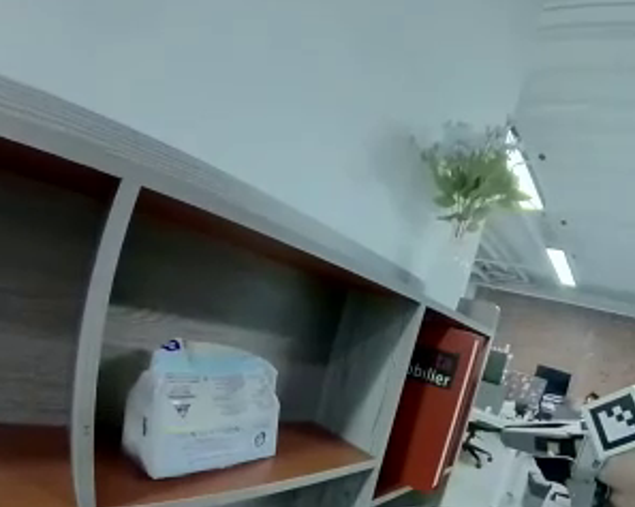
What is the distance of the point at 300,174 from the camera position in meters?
0.410

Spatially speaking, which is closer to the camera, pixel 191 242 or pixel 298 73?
pixel 191 242

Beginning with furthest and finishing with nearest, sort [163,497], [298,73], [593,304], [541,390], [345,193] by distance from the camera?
[593,304] > [541,390] > [345,193] > [298,73] > [163,497]

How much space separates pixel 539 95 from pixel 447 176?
6.208ft

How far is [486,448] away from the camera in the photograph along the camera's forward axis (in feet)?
9.305

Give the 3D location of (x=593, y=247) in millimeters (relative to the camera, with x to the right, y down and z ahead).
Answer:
(3088, -284, 2908)

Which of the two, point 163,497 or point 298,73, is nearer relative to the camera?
point 163,497

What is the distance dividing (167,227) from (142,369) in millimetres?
134

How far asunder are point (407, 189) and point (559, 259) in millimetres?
3559

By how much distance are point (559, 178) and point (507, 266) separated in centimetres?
208.8

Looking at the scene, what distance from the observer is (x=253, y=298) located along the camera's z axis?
388mm

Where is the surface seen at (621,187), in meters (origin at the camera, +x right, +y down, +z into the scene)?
(2.304, -0.729, 1.916)

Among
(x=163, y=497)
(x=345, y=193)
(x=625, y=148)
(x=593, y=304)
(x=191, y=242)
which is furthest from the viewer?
(x=593, y=304)

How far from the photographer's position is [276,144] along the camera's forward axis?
0.388m

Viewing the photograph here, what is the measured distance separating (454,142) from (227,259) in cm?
35.5

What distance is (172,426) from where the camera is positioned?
0.237 m

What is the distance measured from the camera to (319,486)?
1.269ft

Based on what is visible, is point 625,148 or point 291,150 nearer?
point 291,150

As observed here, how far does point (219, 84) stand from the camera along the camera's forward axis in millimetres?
341

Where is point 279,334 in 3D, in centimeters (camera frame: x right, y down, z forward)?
(-5.0, 9.8, 40.9)

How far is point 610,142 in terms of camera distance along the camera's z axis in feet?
5.415

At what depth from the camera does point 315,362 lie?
0.440 m

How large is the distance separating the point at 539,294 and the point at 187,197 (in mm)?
5085
